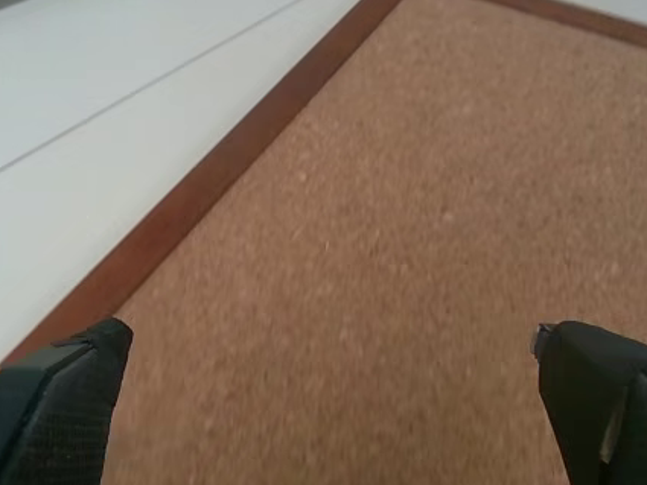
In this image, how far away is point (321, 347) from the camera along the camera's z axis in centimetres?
19.3

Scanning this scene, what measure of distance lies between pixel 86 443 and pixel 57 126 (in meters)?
0.221

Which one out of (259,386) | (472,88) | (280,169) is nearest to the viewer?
(259,386)

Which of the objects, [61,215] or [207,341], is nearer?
[207,341]

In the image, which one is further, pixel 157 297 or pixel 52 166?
pixel 52 166

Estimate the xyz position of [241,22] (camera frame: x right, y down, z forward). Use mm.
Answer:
(-44, -117, 328)

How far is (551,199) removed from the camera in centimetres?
24.5

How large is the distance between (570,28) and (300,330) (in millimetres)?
238

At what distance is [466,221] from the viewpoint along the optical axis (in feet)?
0.770

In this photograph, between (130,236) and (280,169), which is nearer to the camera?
(130,236)

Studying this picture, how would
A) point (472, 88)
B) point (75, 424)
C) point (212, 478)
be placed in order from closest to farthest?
point (75, 424)
point (212, 478)
point (472, 88)

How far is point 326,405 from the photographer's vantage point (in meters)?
0.180

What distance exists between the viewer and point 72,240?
22.3 cm

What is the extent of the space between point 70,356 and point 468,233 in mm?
176

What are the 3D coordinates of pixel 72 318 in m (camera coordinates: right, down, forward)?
(-0.083, 0.025, 0.191)

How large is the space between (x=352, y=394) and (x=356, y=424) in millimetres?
10

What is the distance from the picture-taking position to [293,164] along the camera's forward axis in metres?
0.248

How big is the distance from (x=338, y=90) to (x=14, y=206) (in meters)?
0.149

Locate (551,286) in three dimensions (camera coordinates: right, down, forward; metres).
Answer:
(0.080, 0.016, 0.216)

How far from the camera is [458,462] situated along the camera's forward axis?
17.0cm

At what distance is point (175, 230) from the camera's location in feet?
0.721

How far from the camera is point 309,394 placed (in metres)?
0.182

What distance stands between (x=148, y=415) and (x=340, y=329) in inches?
2.64
